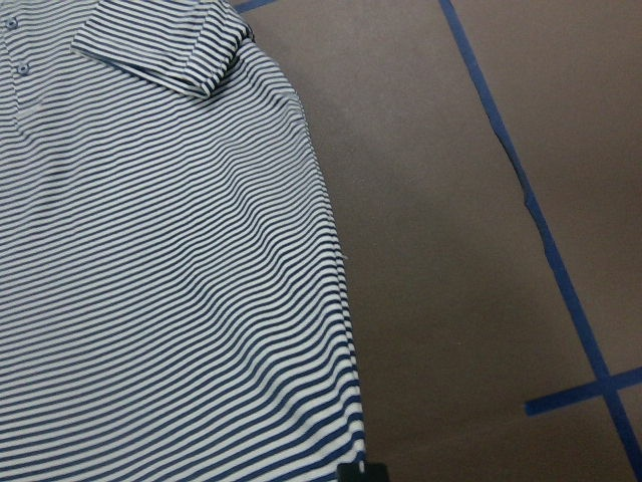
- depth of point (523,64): 38.4 cm
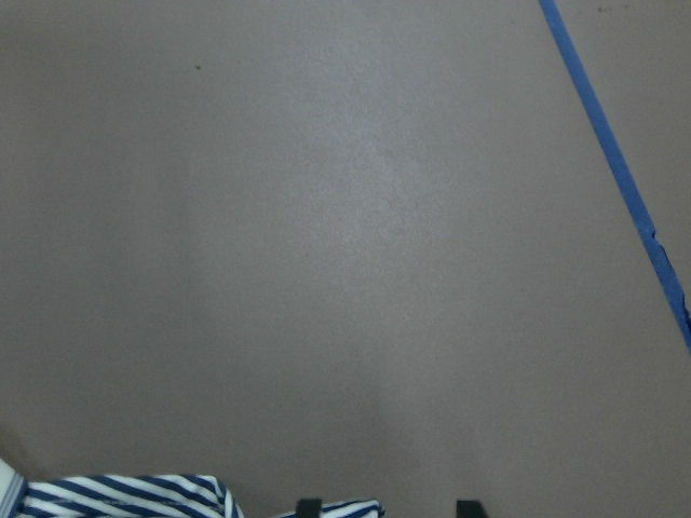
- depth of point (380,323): 24.3 cm
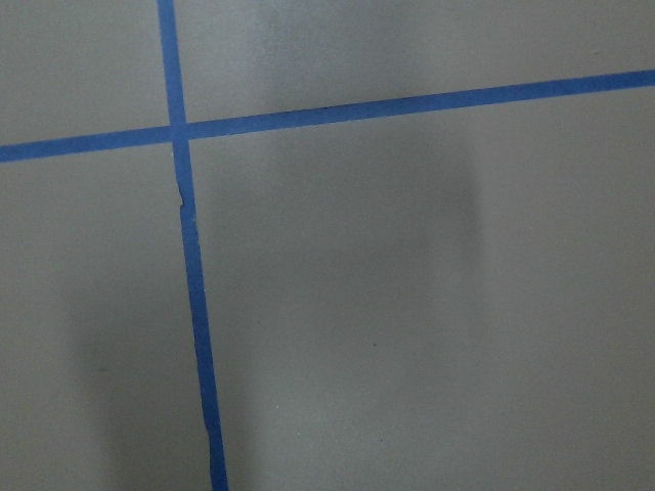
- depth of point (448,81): 29.4 cm
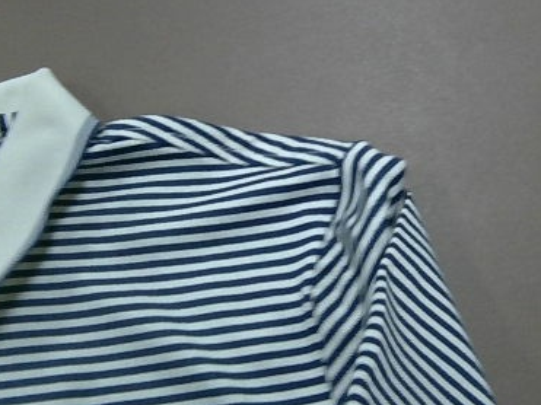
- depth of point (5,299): 27.7 cm
